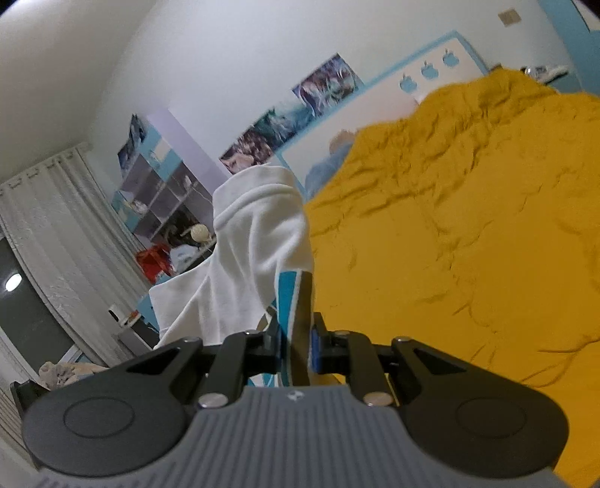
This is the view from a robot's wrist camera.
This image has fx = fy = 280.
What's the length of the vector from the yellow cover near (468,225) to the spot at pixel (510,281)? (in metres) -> 0.20
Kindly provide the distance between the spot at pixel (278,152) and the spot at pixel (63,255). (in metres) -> 2.26
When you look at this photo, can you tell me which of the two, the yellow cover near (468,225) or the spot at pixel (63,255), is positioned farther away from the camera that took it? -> spot at pixel (63,255)
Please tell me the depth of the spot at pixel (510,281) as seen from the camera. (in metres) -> 0.31
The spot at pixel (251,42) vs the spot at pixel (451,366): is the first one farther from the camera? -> yes
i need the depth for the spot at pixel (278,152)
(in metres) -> 1.87
